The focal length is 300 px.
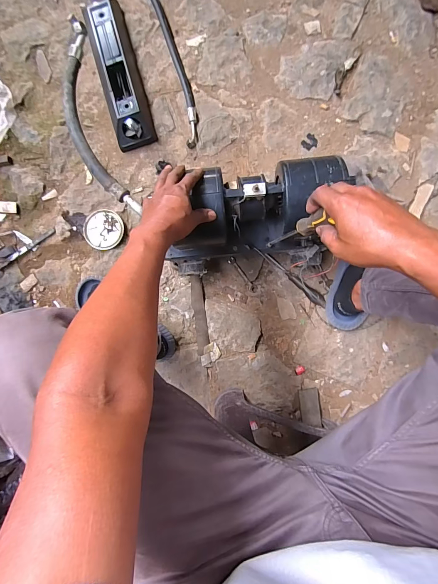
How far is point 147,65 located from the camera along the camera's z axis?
2.656 ft

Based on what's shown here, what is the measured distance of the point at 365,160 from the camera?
773 millimetres

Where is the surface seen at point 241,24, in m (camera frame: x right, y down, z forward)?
(0.059, -0.698, 0.791)

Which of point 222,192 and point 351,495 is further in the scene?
point 222,192

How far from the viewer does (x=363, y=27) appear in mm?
768

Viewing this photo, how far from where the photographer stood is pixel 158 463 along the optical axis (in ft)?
1.000

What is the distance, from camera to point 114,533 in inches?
7.17

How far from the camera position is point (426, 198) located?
0.759 metres

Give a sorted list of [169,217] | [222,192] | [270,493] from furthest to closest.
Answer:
[222,192]
[169,217]
[270,493]

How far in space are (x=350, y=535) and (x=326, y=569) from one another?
2.46 inches

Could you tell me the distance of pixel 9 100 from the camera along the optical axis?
2.676 ft

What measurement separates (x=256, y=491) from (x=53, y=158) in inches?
35.26

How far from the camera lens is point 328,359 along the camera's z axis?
0.766 meters

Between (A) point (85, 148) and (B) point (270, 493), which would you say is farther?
(A) point (85, 148)

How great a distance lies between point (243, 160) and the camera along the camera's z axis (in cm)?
79.5

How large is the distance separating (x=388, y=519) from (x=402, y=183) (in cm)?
74.3

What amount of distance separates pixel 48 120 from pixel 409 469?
1061 millimetres

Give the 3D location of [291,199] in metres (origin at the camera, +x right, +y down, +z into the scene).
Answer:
(0.121, -0.153, 0.503)

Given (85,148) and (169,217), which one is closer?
(169,217)

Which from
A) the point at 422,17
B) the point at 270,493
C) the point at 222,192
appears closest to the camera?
the point at 270,493

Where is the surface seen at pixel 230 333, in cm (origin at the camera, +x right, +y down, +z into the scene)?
(2.8, 10.7, 77.8)

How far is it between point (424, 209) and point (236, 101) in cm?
55.5

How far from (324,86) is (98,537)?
956 mm
